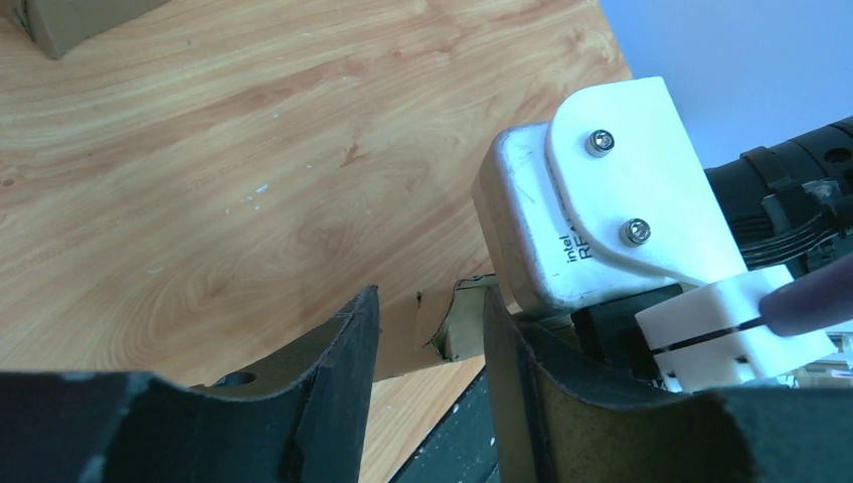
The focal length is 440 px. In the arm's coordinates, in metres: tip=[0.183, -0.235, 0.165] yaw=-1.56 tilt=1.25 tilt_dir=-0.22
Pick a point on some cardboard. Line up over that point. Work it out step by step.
Cardboard: at (57, 22)
Where the gripper would land: (430, 296)
Gap right in the picture: about -0.137 m
Gap up in the picture: about 0.138 m
Picture right, in the arm's axes = (cos(yaw), sin(yaw)) = (cos(-1.56), sin(-1.56)) = (0.011, -1.000)
Picture up, in the arm's axes = (-sin(yaw), cos(yaw)) = (1.000, 0.011)
Move = gap right * picture right + gap up * picture up = -0.137 * (0.011, -1.000) + 0.138 * (1.000, 0.011) = (0.136, 0.139) m
Target = tip + move = (0.183, -0.235) + (0.136, 0.139) = (0.319, -0.096) m
Length of the move = sqrt(0.136^2 + 0.139^2) = 0.194 m
Lined up before the move (within 0.02 m)? 0.194 >= 0.02, so no
